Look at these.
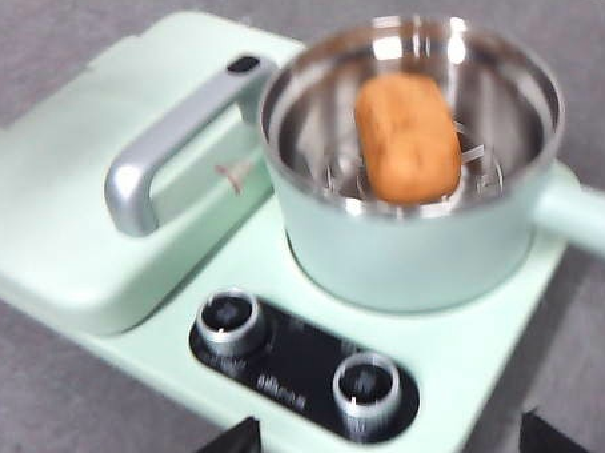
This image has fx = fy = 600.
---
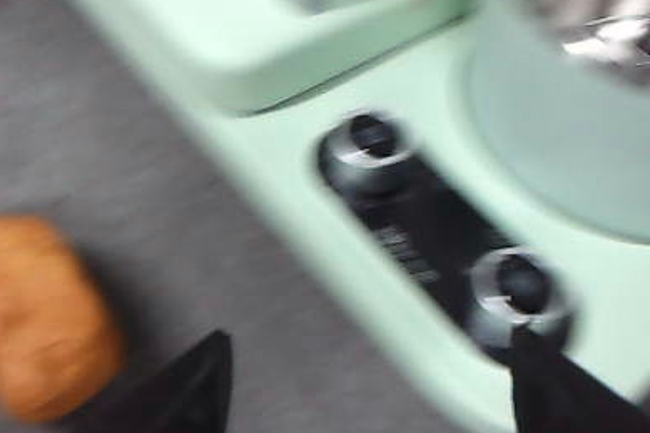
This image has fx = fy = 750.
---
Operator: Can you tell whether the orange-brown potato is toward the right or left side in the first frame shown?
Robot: right
